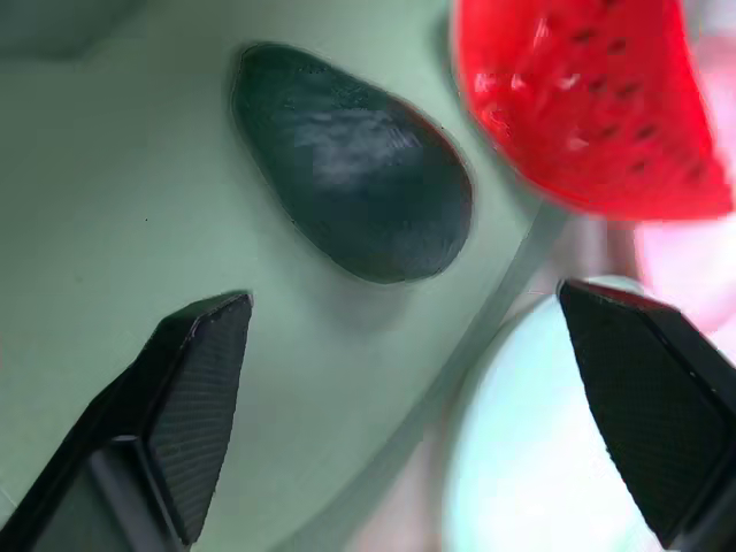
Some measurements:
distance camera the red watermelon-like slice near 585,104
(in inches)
7.2 inches

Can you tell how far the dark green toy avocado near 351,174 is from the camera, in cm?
13.4 centimetres

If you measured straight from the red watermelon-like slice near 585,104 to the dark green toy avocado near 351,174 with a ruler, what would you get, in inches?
4.4 inches

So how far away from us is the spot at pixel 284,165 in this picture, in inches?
5.3 inches

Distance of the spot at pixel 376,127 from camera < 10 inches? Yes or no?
yes

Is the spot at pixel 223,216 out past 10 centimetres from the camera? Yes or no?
yes

